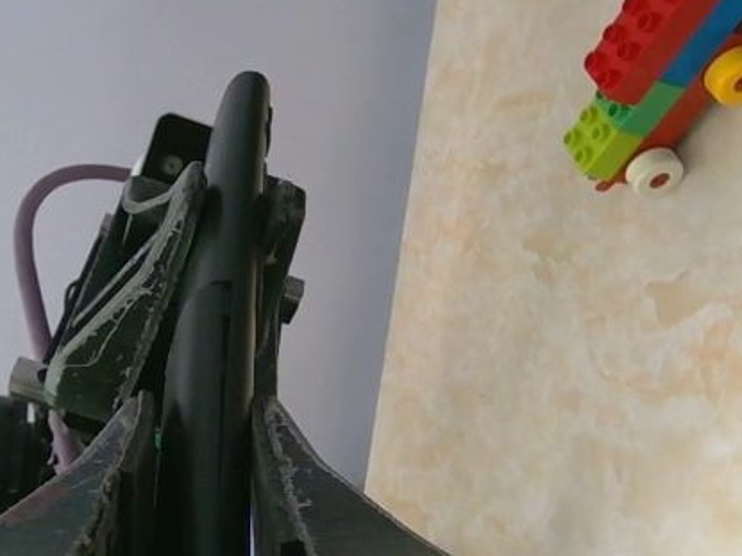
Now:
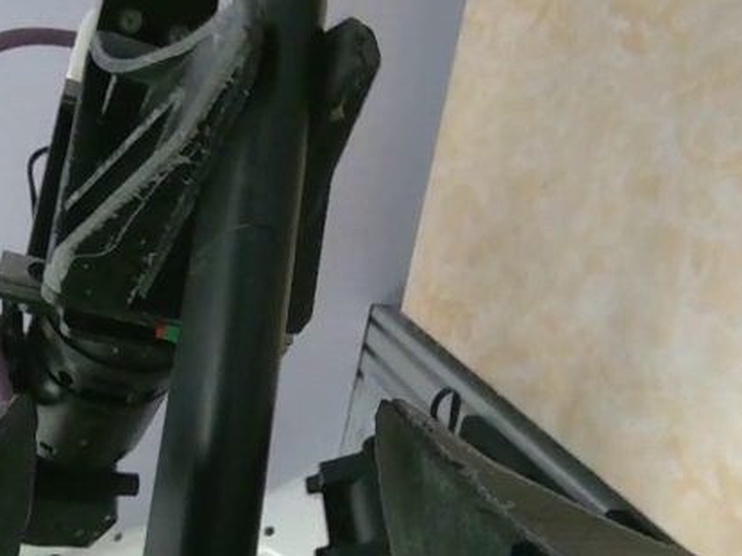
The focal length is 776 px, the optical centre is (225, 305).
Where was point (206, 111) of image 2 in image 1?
moved
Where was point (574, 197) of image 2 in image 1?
[509, 407]
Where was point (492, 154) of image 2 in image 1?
[435, 365]
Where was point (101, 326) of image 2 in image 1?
moved
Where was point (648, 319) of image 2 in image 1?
[583, 522]
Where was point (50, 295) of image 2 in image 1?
moved
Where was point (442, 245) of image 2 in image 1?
[396, 448]
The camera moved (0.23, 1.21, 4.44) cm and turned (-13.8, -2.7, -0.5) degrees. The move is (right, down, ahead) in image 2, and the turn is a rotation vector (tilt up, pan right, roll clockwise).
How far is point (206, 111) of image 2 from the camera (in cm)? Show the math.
In image 1: it moved, so can't triangulate
Depth by eye ≈ 14.5 cm
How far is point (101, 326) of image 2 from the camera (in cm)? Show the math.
In image 1: it moved, so can't triangulate
Depth by eye ≈ 20.6 cm
